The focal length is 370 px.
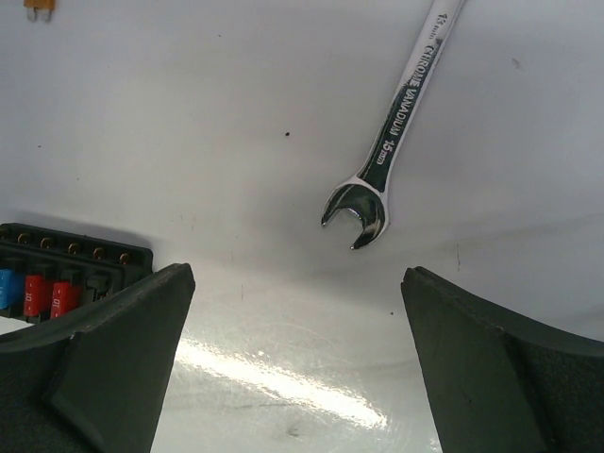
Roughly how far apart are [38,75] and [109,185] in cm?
7.9

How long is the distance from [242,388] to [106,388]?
0.123 m

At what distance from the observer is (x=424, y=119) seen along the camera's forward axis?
0.175 m

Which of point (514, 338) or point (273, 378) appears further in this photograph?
point (273, 378)

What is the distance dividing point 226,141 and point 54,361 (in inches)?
5.67

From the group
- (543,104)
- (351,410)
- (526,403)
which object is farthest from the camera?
(351,410)

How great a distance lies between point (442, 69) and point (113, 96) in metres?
0.173

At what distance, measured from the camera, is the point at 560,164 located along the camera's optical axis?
166mm

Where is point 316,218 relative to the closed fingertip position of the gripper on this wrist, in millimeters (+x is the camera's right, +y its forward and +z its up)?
(12, 37, 23)

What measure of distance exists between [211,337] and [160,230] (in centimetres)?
6.4

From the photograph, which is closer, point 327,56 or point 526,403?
point 526,403

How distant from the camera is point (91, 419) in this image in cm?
7.9

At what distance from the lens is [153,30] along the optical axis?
197 millimetres

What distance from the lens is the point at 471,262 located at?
0.174 meters

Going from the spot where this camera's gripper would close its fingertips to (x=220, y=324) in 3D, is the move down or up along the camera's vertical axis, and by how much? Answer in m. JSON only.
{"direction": "down", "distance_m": 0.033}

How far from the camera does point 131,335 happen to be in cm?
9.7

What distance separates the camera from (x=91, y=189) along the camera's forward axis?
0.682 feet

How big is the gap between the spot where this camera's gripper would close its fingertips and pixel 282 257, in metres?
0.042

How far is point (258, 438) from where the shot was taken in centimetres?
19.7

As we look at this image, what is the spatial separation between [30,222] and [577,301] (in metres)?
0.292

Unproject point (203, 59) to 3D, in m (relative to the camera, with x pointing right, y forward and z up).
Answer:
(-0.053, 0.193, 0.089)

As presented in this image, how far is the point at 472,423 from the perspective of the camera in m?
0.092

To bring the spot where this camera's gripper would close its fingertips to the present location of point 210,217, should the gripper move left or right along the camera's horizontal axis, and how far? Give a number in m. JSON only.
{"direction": "left", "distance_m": 0.044}

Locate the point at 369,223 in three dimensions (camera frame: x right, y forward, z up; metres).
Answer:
(0.031, 0.178, 0.003)

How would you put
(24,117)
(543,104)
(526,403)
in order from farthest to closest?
(24,117), (543,104), (526,403)

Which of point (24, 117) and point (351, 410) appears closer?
point (351, 410)

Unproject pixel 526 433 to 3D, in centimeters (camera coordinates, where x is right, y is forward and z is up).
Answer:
(4.4, 7.2, -4.0)
